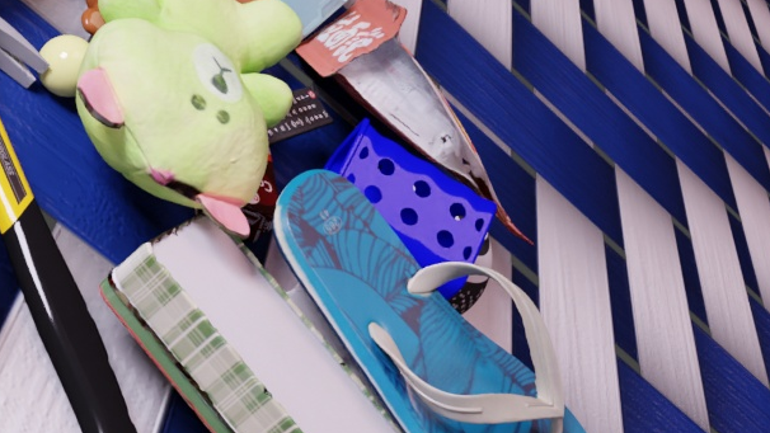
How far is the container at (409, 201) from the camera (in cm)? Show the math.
Endpoints: (336, 149), (485, 249)
True span ≈ 12.8 cm
Apparent span = sqrt((485 - 336)^2 + (249 - 149)^2) = 179 px
Focal length ≈ 1170 px
Depth = focal length * true span / apparent span = 1170 * 12.8 / 179 = 83.7 cm
